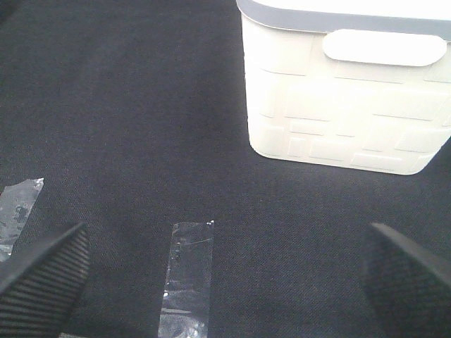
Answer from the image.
(1) do i go right to grab the white bin located at [345, 98]?
Solution: Yes
(2) Depth estimate for the white bin located at [345, 98], please. Give it in millimetres. Leave out the unit.
Solution: 323
